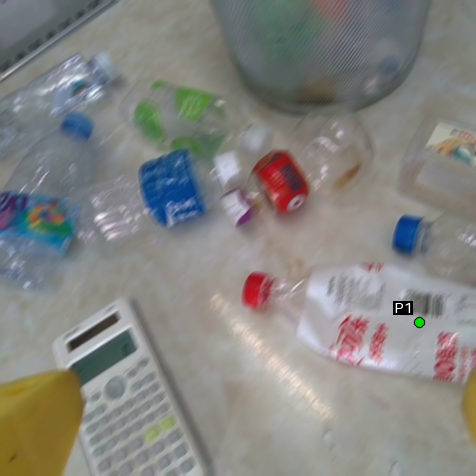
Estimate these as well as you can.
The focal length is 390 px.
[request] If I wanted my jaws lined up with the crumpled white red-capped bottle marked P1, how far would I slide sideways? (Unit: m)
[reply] 0.11 to the right
